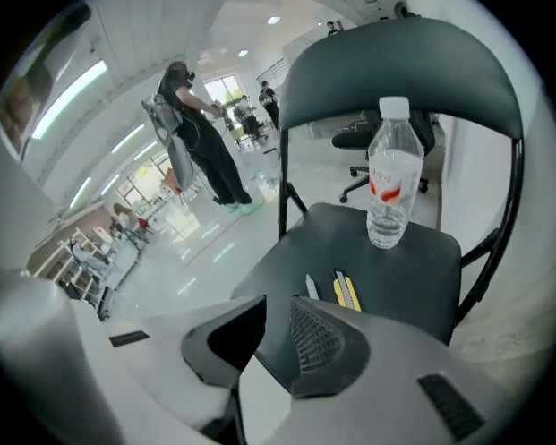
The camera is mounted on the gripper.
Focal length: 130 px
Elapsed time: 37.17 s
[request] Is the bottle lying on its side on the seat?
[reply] No, the bottle is standing upright on the seat.
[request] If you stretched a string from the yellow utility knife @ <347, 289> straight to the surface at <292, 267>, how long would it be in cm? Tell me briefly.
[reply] About 11.8 centimetres, straight-line.
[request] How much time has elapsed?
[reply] 37.17 s
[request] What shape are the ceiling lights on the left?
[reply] Long, straight strips
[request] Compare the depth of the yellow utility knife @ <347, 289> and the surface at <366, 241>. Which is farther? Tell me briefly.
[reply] Probably the surface at <366, 241>.
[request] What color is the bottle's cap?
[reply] The bottle's cap is white.
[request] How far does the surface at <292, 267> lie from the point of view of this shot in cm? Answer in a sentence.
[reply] That's 27.3 centimetres.
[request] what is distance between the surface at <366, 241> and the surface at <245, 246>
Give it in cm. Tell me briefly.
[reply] Looks like 97.7 centimetres.
